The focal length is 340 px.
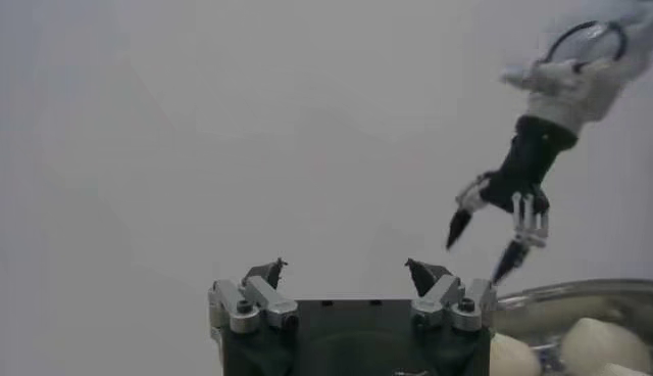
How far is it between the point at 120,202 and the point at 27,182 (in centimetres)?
16.2

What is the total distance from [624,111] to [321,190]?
72.9 cm

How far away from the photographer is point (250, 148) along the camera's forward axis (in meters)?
0.636

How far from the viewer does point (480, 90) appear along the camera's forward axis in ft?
2.323

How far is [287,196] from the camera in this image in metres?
0.636

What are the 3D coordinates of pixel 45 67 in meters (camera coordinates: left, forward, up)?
(0.506, 0.600, 0.225)

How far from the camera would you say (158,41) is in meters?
0.630

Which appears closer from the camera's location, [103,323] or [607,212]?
[103,323]

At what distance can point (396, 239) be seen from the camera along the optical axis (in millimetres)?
652

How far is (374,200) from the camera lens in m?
0.655

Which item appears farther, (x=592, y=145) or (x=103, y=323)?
(x=592, y=145)

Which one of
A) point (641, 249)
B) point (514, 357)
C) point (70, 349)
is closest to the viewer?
point (514, 357)

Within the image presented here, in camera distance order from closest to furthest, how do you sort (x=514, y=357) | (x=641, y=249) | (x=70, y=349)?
(x=514, y=357) < (x=70, y=349) < (x=641, y=249)

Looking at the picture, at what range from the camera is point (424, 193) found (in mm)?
669

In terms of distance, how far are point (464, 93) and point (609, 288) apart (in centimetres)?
45.3

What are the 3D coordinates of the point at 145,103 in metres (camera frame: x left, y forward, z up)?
(0.335, 0.619, 0.166)

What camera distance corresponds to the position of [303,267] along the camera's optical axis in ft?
2.054

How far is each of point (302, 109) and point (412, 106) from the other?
224 mm

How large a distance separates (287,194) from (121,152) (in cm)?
30.9

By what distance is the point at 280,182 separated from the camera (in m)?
0.637

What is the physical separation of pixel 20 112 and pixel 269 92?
0.440 metres

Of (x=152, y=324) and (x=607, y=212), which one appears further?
(x=607, y=212)

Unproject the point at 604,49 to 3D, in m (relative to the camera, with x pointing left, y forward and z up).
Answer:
(-0.276, 0.332, 0.143)
